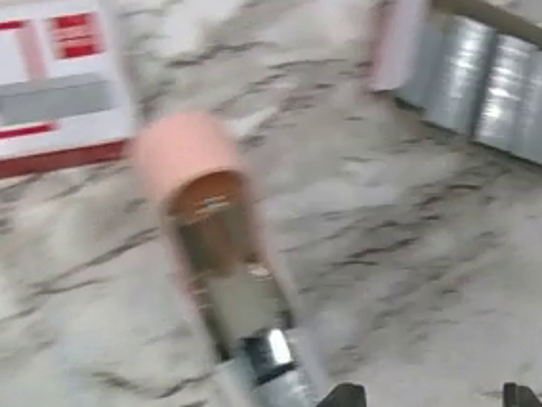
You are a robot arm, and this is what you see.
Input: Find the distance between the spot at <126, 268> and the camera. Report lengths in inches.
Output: Around 9.4 inches.
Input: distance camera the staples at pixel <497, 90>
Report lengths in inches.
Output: 9.9 inches.
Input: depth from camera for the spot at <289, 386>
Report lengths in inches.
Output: 9.2 inches, roughly.
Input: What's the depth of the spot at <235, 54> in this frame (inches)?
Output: 9.7 inches or so.
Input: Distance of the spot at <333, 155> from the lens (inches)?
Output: 9.8 inches, roughly.
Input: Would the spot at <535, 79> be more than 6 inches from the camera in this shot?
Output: Yep.
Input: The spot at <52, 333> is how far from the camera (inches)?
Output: That's 9.3 inches.
